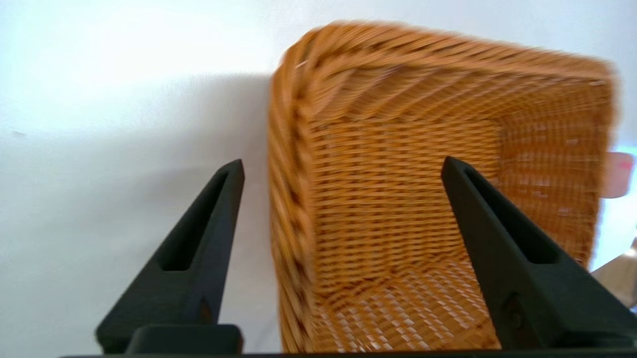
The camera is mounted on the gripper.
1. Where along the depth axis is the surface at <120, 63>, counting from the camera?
Maybe 6.2 inches.
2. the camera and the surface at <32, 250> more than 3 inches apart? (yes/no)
yes
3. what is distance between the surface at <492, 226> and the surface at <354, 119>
Approximately 5.5 inches.
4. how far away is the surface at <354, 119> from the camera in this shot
8.5 inches from the camera.
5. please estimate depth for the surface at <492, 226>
The surface at <492, 226> sits about 3.6 inches away.
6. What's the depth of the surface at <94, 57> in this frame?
That's 5.9 inches.
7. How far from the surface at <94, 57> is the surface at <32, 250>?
Looks like 3.8 inches.
